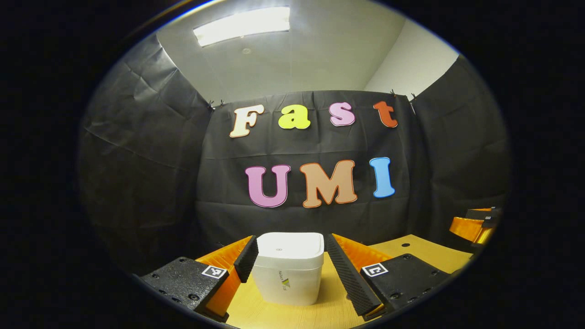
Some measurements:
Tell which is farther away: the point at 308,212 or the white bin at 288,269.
point at 308,212

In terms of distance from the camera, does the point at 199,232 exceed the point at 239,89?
No

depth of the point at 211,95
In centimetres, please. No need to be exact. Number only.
197

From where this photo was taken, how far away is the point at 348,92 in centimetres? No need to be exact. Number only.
96

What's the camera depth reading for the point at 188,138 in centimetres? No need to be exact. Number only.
76

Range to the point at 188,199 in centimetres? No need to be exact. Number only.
73

